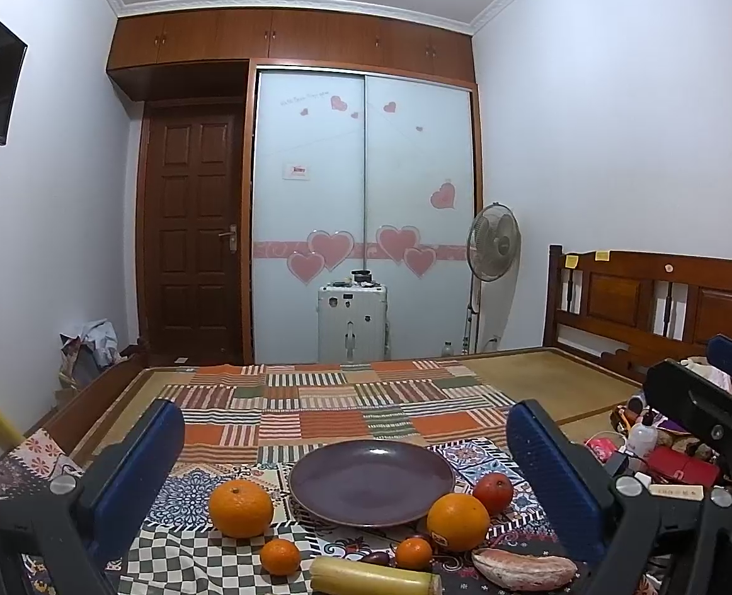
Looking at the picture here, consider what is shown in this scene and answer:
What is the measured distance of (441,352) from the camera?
2.544 metres

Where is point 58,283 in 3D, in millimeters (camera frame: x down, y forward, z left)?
(-68, 1544, 1587)

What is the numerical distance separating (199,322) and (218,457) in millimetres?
2173

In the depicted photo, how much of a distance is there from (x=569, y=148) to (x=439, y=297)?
126.3cm

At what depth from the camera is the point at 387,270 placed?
2417mm

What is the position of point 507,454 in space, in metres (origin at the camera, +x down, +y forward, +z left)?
(0.227, 0.503, -0.207)

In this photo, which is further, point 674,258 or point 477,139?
point 477,139

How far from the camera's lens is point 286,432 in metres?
0.951

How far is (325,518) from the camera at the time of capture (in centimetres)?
34.1

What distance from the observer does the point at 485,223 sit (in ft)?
6.475

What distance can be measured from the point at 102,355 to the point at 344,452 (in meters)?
1.725

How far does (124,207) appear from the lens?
249.8 cm

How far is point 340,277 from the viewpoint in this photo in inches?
93.10

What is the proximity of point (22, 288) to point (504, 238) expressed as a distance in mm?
2412

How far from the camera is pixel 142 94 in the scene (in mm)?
2288

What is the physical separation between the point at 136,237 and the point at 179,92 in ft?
3.811

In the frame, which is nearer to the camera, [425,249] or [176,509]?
[176,509]

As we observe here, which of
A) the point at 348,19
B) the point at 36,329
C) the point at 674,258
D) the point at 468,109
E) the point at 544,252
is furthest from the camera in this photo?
the point at 468,109

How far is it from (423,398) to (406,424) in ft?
0.700

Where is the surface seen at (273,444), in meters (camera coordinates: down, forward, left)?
(0.361, 0.882, 0.224)

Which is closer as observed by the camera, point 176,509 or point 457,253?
point 176,509

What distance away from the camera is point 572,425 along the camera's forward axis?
3.133 ft

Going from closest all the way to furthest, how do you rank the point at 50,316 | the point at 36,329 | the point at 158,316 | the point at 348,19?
the point at 36,329 < the point at 50,316 < the point at 348,19 < the point at 158,316
